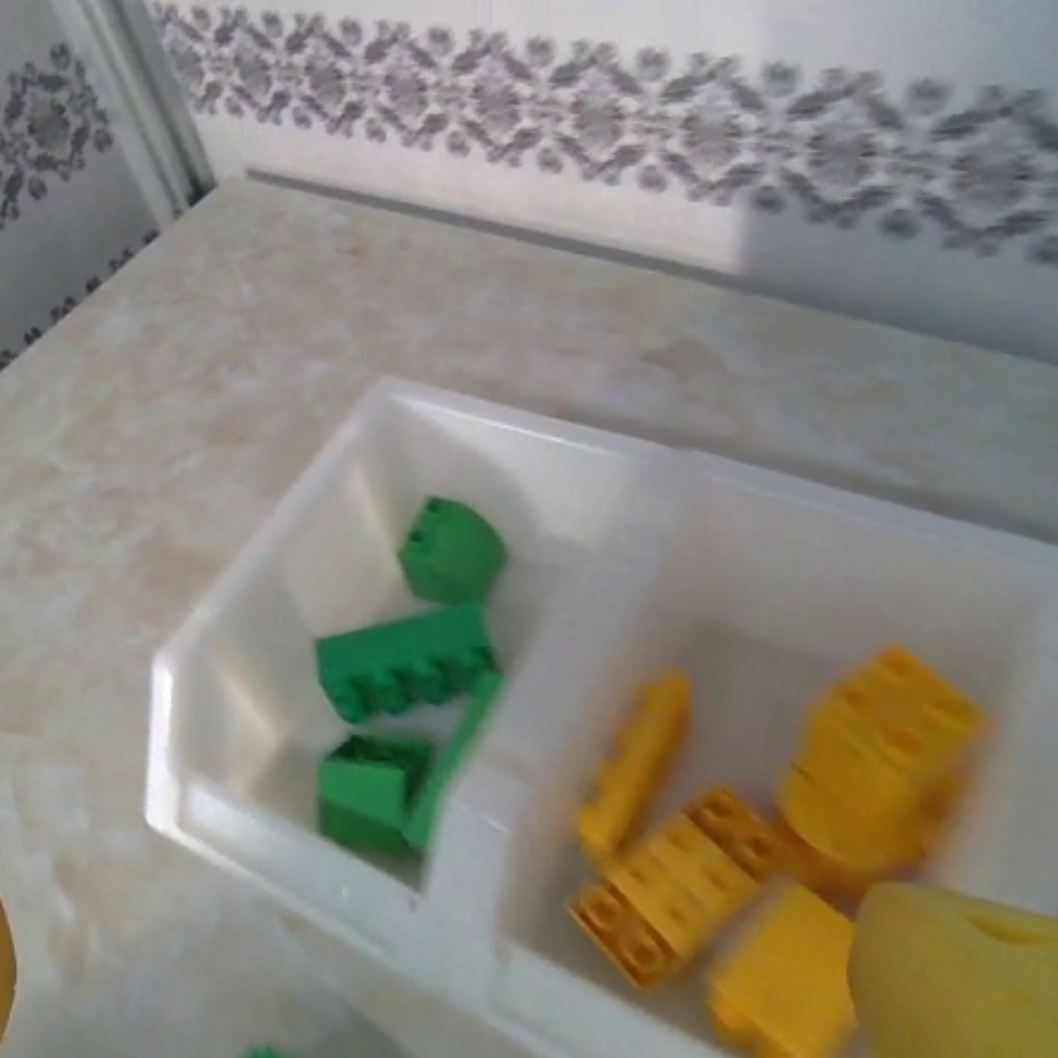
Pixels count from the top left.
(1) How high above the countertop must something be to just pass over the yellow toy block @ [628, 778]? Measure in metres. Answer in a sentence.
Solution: Measured up from the countertop, the highest point of the yellow toy block @ [628, 778] is at 0.036 m.
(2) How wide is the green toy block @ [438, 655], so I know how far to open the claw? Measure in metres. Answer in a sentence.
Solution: The real-world width of the green toy block @ [438, 655] is close to 0.032 m.
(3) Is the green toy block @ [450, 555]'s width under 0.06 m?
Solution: yes
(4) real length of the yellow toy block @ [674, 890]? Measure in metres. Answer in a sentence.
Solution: End to end, the yellow toy block @ [674, 890] spans about 0.046 m.
